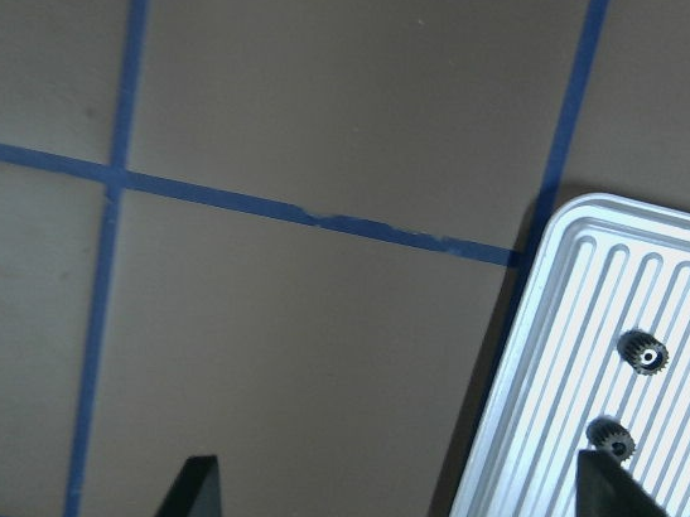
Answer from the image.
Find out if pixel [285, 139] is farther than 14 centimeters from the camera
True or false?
True
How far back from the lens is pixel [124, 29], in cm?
The camera is 31.4 centimeters from pixel [124, 29].
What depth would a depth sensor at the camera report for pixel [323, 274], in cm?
I'd estimate 34.2 centimeters.
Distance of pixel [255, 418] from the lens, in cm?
36.4 centimeters.
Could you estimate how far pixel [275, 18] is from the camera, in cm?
Close to 31.0 centimeters.
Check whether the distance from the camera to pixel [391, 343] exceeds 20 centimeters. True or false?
True
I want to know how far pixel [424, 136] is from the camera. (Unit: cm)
32.2 centimeters.
